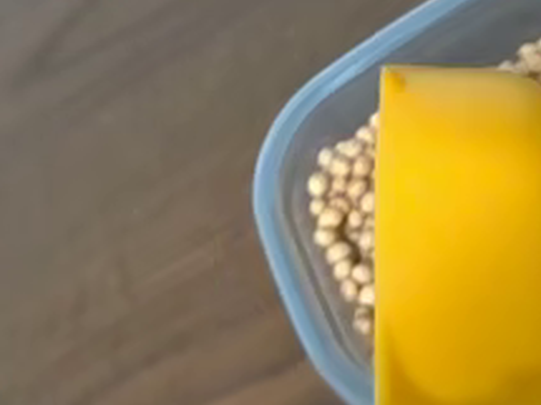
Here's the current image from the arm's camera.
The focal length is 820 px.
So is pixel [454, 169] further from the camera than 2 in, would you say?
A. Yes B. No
A

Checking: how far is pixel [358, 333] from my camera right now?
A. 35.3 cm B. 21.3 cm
B

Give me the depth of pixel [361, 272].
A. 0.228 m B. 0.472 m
A

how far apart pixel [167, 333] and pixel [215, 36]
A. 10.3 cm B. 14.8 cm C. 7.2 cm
B

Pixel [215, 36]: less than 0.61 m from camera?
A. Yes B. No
A

